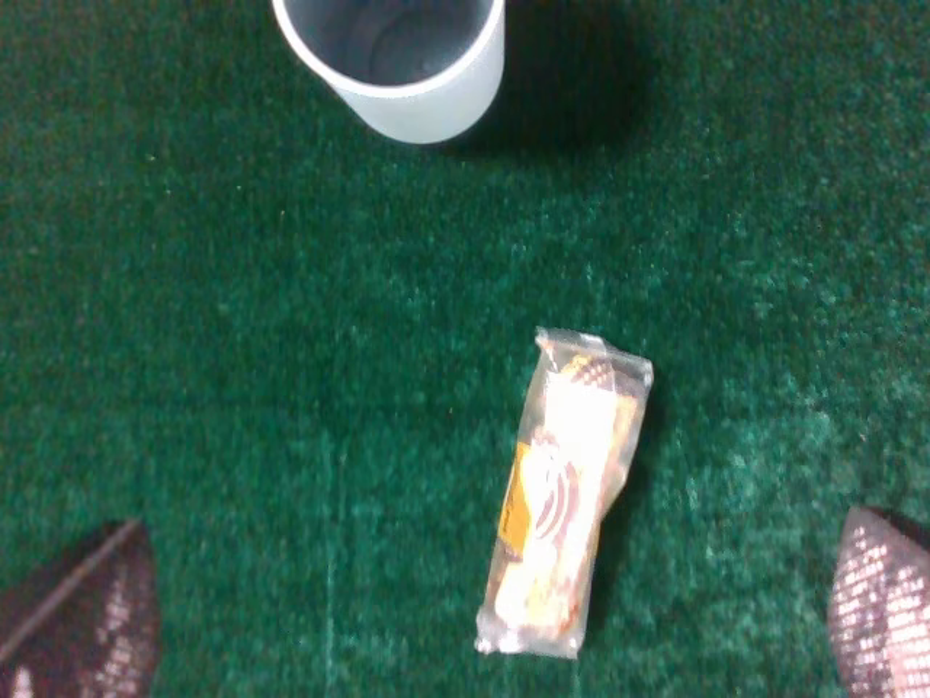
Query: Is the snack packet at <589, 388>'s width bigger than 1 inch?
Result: yes
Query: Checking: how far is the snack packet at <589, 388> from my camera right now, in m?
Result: 0.348
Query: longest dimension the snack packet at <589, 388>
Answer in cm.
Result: 13.2
